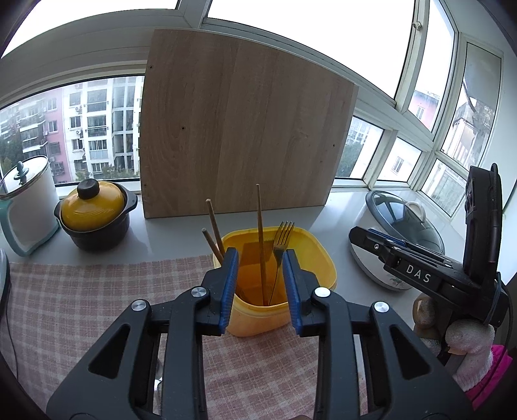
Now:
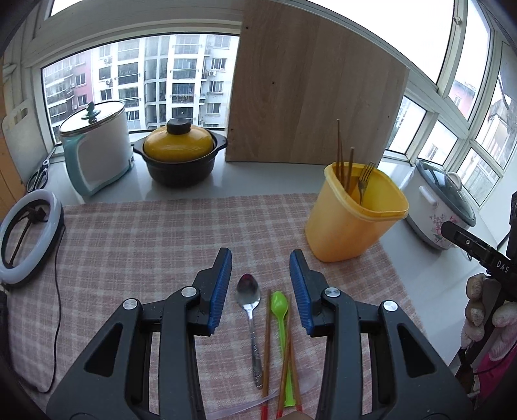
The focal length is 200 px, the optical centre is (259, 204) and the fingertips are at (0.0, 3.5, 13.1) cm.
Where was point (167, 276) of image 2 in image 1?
[84, 344]
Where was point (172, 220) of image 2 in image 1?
[88, 288]
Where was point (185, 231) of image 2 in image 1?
[98, 300]
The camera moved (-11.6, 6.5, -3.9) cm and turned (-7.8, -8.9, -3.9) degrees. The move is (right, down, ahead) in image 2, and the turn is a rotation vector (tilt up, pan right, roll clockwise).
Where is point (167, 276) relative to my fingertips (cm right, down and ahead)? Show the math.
Match in image 1: (84, 344)
Lens distortion: too large to triangulate
Depth ~ 25.5 cm
Right of the camera ~ -13.4 cm
Down from the camera ~ 10.6 cm
Offset = (right, down, depth) - fingertips = (-13.4, 10.6, 25.5) - (0.0, 3.5, 13.1) = (-13.4, 7.1, 12.4) cm
Is that point where the fingertips would close? no
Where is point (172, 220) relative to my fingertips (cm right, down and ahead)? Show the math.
Match in image 1: (88, 288)
Lens distortion: too large to triangulate
Depth ~ 32.8 cm
Right of the camera ~ -15.4 cm
Down from the camera ~ 2.9 cm
Offset = (right, down, depth) - fingertips = (-15.4, 2.9, 32.8) - (0.0, 3.5, 13.1) = (-15.4, -0.6, 19.7) cm
Is that point where the fingertips would close? no
